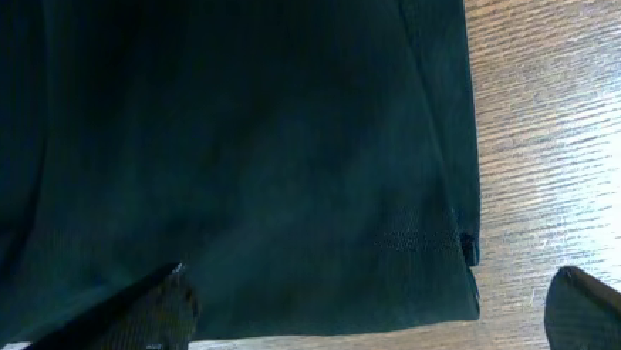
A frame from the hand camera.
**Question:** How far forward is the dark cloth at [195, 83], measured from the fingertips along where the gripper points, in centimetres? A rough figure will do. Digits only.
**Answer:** 8

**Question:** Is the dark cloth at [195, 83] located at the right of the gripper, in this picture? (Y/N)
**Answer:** N

